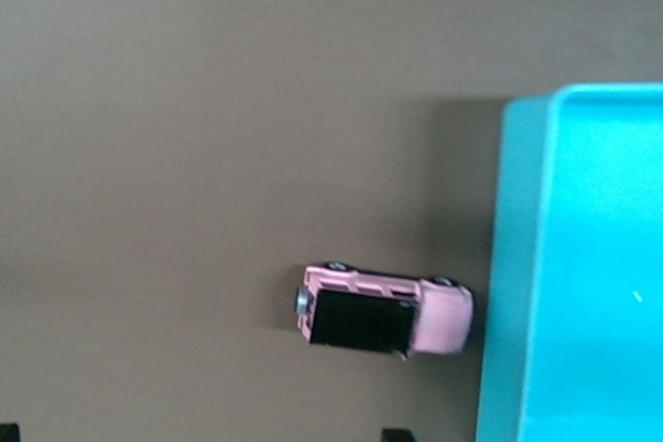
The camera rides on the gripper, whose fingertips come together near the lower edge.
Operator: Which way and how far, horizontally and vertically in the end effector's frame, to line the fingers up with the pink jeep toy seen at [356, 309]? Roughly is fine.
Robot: To line the gripper up with the pink jeep toy seen at [356, 309] in its own frame, it should move 90 mm to the right and 33 mm down.
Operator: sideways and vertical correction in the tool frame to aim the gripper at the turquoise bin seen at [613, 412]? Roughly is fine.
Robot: The sideways and vertical offset from the gripper's axis to the turquoise bin seen at [613, 412] is 300 mm to the right and 127 mm down.
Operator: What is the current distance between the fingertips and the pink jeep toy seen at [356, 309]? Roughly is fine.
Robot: The pink jeep toy seen at [356, 309] lies roughly 274 mm from the fingertips.
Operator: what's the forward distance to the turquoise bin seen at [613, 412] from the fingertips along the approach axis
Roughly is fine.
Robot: In the gripper's forward direction, the gap from the tips to the turquoise bin seen at [613, 412] measures 293 mm.
